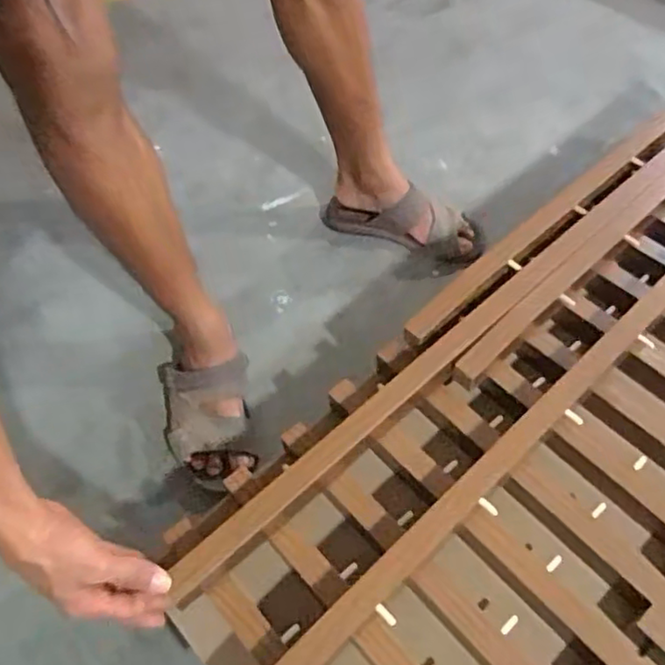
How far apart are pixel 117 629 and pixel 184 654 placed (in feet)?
0.258

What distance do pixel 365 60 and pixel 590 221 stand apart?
34.1cm

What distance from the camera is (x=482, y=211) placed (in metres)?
1.045

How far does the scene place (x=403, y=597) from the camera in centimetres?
57.1

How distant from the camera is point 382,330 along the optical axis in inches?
36.43

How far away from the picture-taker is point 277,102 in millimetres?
1261

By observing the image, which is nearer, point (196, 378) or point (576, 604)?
point (576, 604)

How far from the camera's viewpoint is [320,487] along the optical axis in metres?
0.628

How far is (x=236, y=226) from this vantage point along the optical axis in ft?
3.499

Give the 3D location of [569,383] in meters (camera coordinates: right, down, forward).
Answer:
(0.242, 0.052, 0.626)

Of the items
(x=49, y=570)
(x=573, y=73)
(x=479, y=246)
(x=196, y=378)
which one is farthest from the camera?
(x=573, y=73)

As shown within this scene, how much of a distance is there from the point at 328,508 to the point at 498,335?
0.251 metres

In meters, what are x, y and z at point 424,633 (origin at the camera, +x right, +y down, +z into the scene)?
(0.084, 0.270, 0.557)

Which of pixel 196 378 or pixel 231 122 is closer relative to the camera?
pixel 196 378

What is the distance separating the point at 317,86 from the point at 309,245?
0.273 m

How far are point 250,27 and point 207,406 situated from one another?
2.656ft

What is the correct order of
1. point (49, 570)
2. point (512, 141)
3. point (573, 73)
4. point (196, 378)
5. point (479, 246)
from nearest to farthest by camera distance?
1. point (49, 570)
2. point (196, 378)
3. point (479, 246)
4. point (512, 141)
5. point (573, 73)

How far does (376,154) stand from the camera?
919mm

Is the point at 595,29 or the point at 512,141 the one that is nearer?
the point at 512,141

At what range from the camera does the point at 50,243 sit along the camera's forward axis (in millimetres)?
1111

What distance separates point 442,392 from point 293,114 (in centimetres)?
79.8

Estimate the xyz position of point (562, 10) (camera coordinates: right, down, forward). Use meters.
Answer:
(0.541, -0.755, 1.458)

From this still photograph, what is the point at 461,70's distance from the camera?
139.2cm
